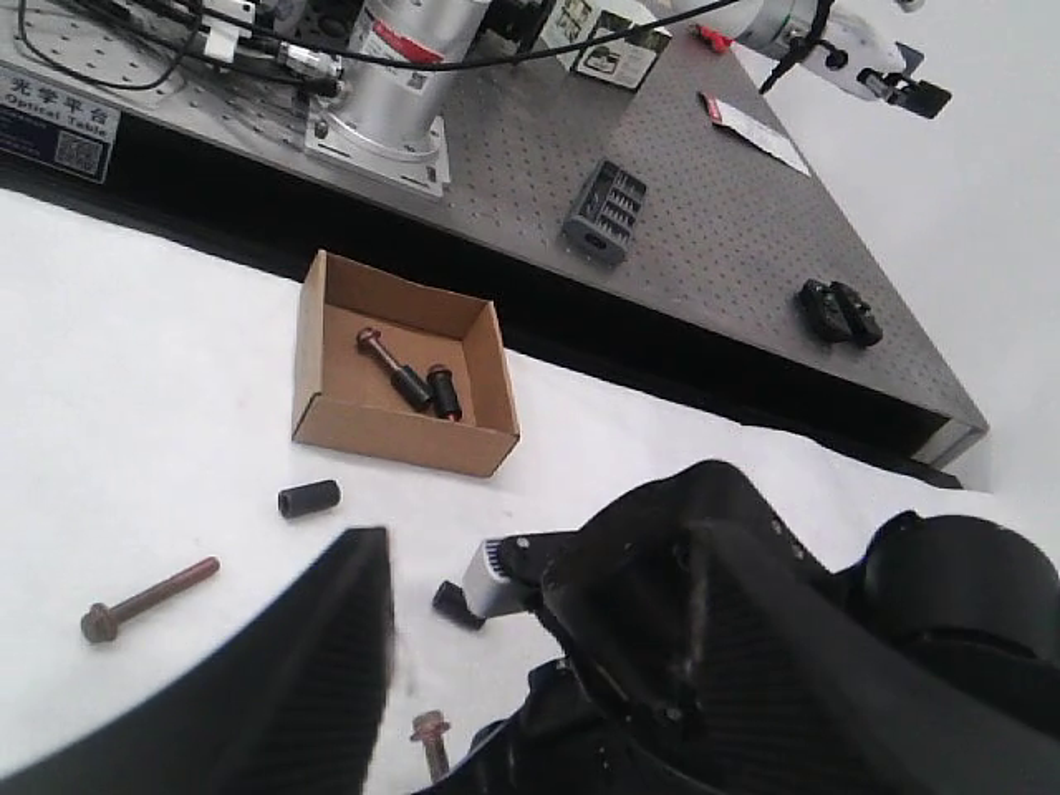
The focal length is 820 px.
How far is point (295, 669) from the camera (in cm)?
8.0
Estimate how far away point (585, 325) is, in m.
0.795
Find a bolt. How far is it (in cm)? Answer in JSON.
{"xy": [101, 621], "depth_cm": 39.4}
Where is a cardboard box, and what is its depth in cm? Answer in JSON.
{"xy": [348, 404], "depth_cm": 51.8}
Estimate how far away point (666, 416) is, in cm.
77.5
